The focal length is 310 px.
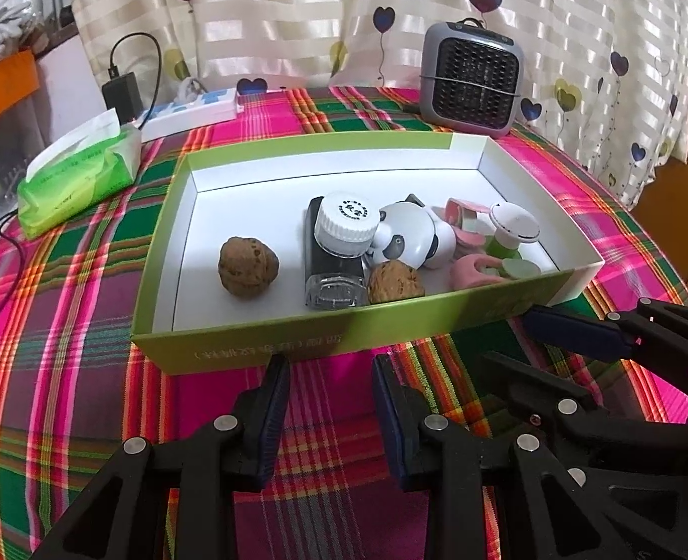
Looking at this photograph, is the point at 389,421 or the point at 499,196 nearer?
the point at 389,421

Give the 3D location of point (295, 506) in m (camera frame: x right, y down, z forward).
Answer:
(-0.017, 0.083, 0.090)

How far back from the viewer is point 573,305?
0.511 feet

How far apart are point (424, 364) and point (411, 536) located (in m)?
0.07

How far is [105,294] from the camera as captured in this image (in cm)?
14.6

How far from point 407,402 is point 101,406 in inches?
5.41

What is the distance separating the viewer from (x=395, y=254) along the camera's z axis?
5.77 inches

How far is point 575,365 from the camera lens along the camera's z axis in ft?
0.42

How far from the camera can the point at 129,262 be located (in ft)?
0.53

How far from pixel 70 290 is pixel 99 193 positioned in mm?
98

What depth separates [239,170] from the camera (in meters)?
0.20

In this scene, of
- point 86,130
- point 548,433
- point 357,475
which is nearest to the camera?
point 548,433

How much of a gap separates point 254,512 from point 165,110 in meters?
0.42

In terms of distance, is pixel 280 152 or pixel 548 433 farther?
pixel 280 152

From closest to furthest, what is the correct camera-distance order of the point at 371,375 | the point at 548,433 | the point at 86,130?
the point at 548,433 < the point at 371,375 < the point at 86,130

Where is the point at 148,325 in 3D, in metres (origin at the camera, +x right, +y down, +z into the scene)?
(-0.080, 0.019, 0.106)

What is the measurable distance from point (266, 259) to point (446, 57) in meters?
0.29

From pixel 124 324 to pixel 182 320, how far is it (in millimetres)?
39

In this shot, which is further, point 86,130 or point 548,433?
point 86,130

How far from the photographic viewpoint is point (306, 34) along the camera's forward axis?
0.34m

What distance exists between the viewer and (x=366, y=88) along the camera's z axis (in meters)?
0.42

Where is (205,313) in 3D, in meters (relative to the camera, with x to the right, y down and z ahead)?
(-0.068, 0.016, 0.141)

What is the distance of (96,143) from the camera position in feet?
0.64
